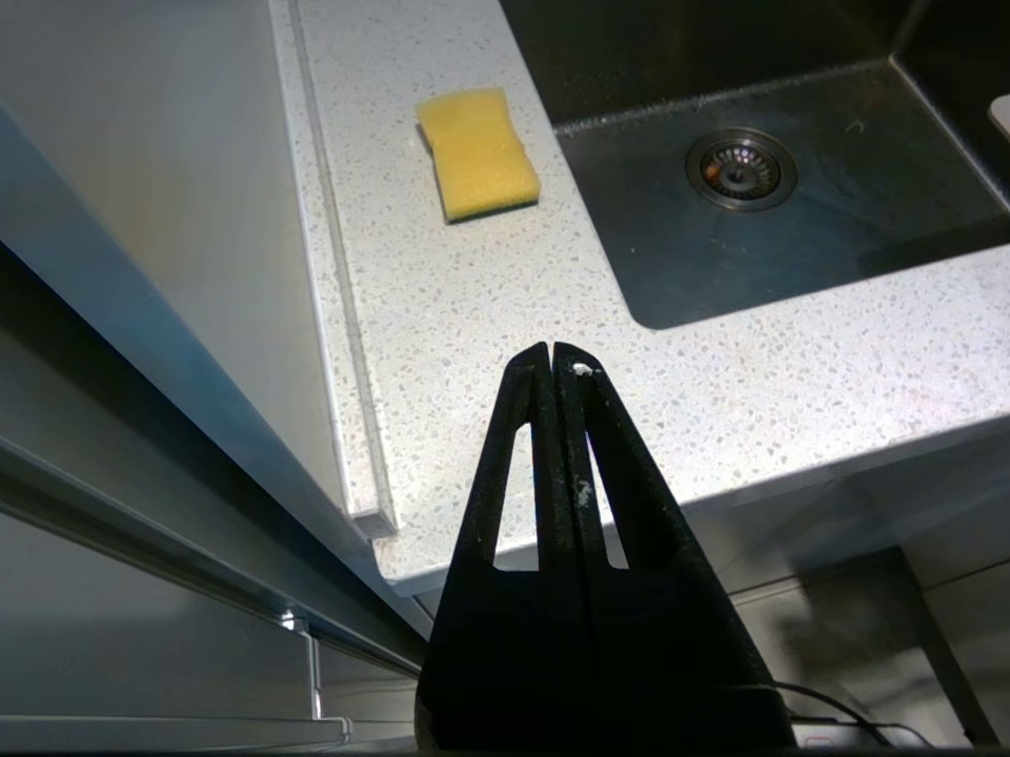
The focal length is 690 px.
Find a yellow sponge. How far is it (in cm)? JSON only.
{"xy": [484, 171], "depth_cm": 41.9}
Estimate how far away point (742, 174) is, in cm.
73.0
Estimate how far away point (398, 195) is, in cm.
44.1
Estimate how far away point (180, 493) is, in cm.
23.0
